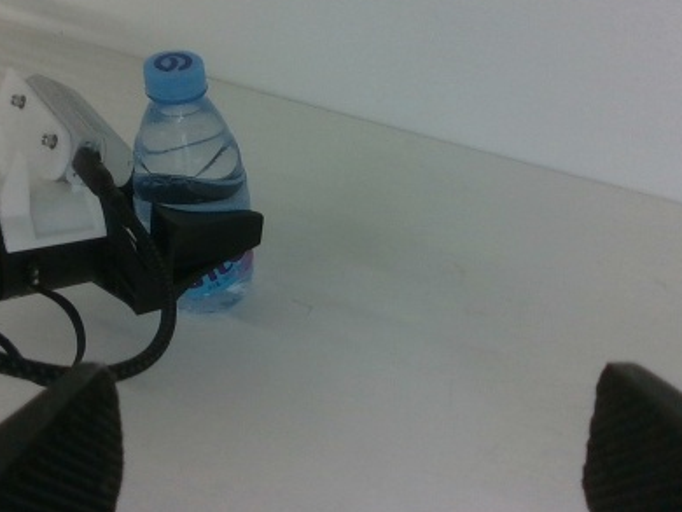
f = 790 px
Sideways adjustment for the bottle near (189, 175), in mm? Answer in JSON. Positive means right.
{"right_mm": -75}
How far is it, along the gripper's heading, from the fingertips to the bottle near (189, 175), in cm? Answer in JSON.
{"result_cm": 29.9}
